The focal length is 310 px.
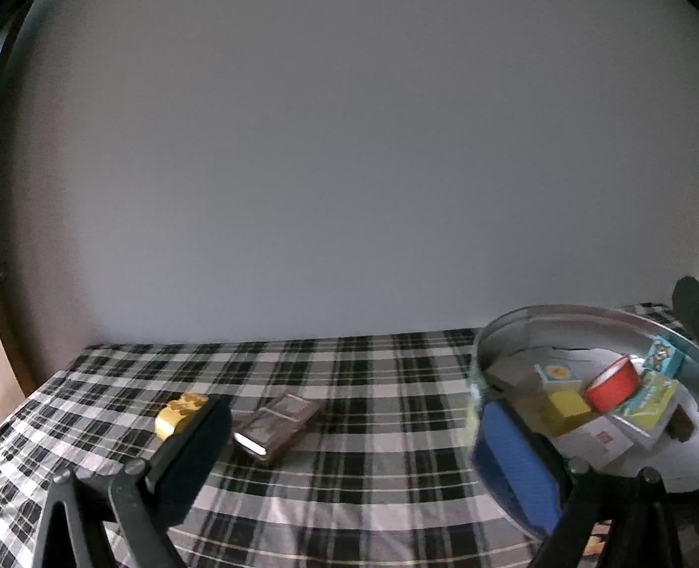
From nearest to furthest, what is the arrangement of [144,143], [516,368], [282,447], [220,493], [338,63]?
[220,493] < [282,447] < [516,368] < [338,63] < [144,143]

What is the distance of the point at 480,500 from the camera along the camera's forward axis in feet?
0.484

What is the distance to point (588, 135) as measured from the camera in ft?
0.987

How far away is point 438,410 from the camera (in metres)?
0.246

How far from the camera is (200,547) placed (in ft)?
0.394

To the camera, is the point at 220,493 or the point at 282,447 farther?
the point at 282,447

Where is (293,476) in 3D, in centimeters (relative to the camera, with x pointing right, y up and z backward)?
(-4.2, -13.8, -18.7)

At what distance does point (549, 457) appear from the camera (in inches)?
2.28

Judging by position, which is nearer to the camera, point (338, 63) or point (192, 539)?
point (192, 539)

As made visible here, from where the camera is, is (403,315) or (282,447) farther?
(403,315)

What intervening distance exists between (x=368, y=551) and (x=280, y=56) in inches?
19.11

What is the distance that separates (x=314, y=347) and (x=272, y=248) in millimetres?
137

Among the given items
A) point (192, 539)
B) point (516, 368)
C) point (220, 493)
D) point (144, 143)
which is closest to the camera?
point (192, 539)

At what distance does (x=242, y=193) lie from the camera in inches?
14.09

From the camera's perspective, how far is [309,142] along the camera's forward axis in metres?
0.337

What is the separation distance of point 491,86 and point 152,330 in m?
0.607

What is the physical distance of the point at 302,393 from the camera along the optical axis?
11.43 inches

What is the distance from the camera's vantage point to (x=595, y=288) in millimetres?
373

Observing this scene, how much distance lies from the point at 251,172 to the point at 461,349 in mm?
337

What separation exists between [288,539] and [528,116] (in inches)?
19.53

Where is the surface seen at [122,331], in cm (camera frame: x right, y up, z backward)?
(-40.1, -7.1, -42.4)

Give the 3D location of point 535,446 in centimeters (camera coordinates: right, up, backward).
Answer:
(5.1, -4.3, -6.3)

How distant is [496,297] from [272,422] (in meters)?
0.324
